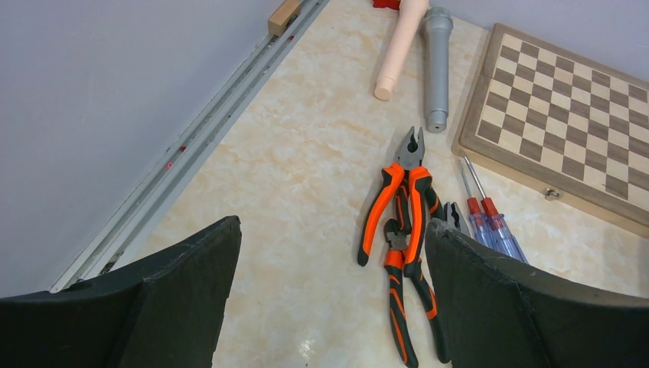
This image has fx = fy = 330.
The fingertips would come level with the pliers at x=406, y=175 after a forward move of 190 mm.
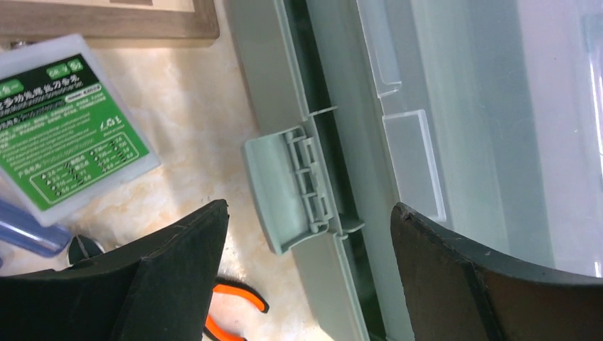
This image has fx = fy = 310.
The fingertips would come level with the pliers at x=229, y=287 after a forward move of 22 mm.
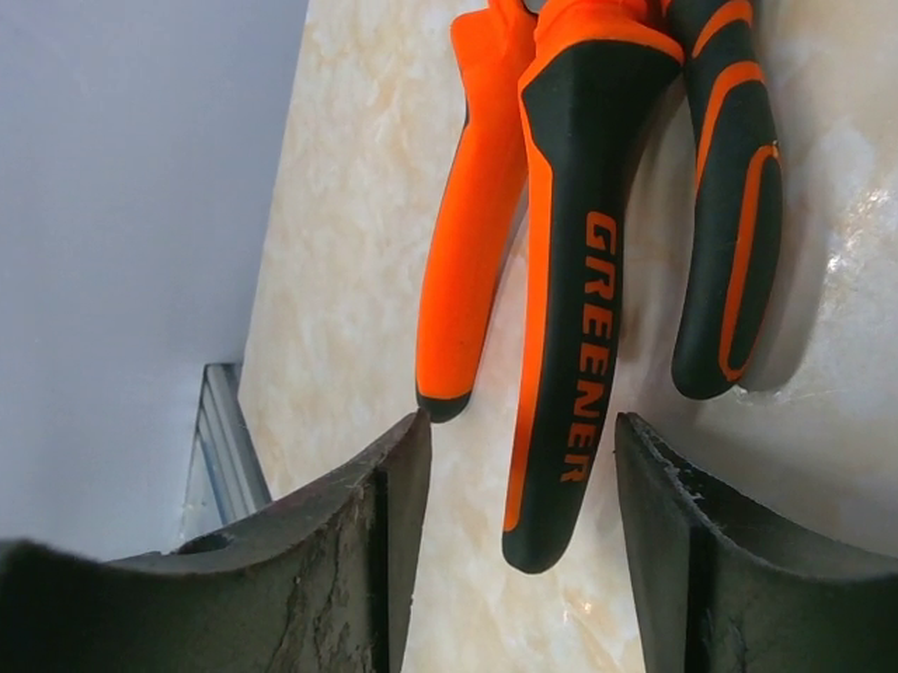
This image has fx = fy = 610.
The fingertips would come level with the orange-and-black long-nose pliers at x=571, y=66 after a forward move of 31 mm.
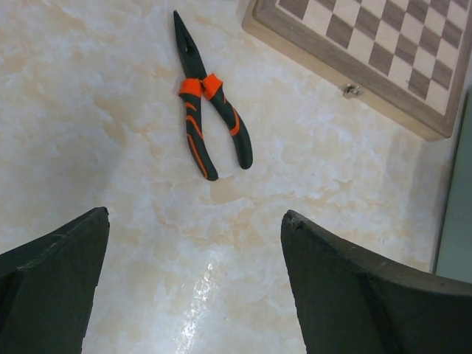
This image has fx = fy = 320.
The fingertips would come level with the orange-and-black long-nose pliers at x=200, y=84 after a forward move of 176 mm.
